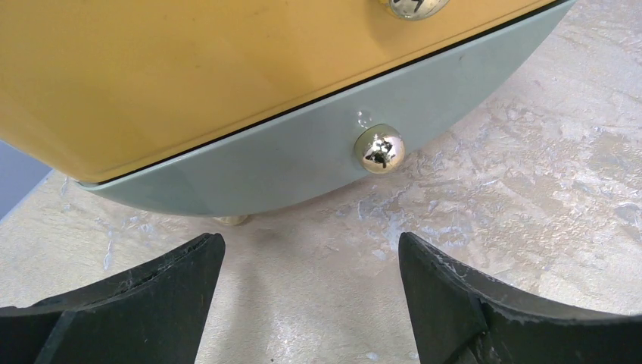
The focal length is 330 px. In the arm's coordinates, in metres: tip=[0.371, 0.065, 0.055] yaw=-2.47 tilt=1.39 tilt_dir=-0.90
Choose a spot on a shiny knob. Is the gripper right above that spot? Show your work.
Shiny knob: at (379, 148)
Going straight down, the gripper lands at: (313, 266)
Error right in the picture ≈ 0.033 m
Error up in the picture ≈ 0.033 m
Picture right, in the arm's axes = (cos(yaw), sin(yaw)) = (cos(-2.47), sin(-2.47)) = (-0.783, -0.622)
Picture up, in the arm's axes = (-sin(yaw), cos(yaw)) = (0.622, -0.783)
Move = error right × picture right + error up × picture up = 0.033 × (-0.783, -0.622) + 0.033 × (0.622, -0.783) = (-0.005, -0.046) m
New position = tip + move = (0.371, 0.065) + (-0.005, -0.046) = (0.366, 0.019) m
Distance to move = √((-0.005)² + (-0.046)²) = 0.046 m
Lined up (within 0.02 m)? 0.046 ≥ 0.02, so no
